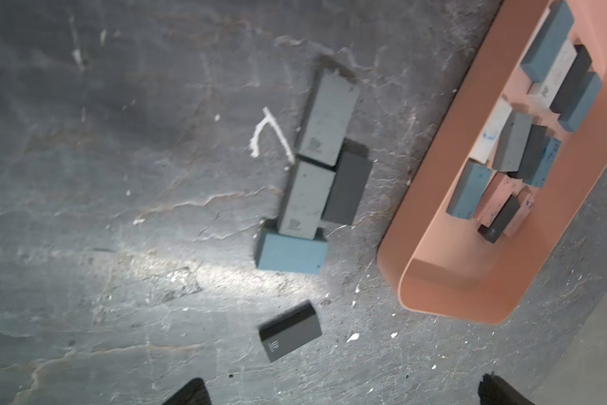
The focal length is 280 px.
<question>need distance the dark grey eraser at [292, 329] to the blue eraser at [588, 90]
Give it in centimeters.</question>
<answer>I get 32.5 centimeters.</answer>
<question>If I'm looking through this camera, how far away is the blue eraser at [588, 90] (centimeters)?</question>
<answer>Looks like 25.3 centimeters.</answer>
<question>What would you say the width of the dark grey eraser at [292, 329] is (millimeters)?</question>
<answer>Around 27 millimeters across.</answer>
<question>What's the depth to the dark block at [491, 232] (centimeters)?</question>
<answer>The depth is 27.2 centimeters.</answer>
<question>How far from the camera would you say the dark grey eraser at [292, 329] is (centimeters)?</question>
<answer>It's 20.9 centimeters away.</answer>
